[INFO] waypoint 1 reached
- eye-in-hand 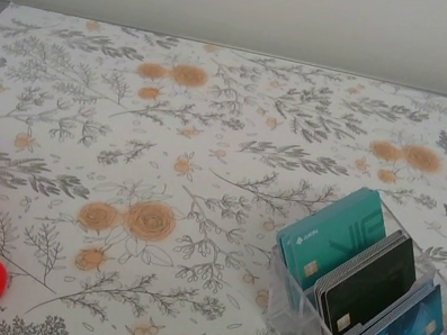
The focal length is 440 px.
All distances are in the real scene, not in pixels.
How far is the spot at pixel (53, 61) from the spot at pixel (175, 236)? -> 25 centimeters
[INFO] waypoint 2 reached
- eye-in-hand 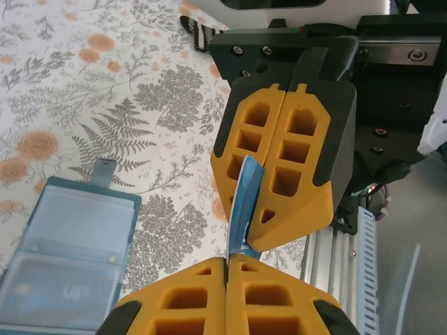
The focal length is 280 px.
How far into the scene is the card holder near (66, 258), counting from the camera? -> 27 centimeters
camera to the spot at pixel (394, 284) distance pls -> 43 centimeters
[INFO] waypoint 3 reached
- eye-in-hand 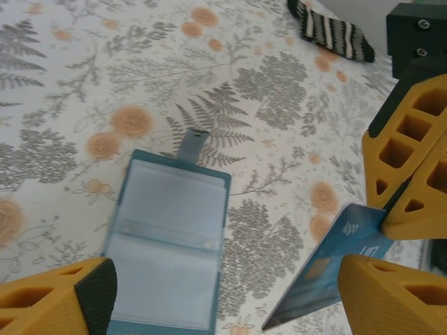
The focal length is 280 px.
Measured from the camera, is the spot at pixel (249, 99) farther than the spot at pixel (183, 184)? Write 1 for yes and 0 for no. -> 1
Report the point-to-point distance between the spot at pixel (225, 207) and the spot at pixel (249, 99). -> 16 centimeters
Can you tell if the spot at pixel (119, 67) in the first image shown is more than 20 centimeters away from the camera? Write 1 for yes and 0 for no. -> 1
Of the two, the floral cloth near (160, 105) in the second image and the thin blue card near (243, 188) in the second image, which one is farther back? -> the floral cloth
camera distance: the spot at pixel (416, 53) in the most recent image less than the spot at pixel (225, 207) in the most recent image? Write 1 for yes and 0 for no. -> 1
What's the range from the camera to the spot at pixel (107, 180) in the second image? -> 33 centimeters
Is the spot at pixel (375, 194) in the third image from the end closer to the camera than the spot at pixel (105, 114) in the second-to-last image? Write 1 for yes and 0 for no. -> 1
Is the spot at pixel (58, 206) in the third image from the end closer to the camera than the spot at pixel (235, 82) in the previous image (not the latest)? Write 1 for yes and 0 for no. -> 0
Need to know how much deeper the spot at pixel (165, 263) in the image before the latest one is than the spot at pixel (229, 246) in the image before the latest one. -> 22 centimeters
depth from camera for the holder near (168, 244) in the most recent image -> 24 centimeters
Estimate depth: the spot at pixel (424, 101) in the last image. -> 11 centimeters
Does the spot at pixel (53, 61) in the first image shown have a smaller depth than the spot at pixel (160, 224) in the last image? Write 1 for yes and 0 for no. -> 0
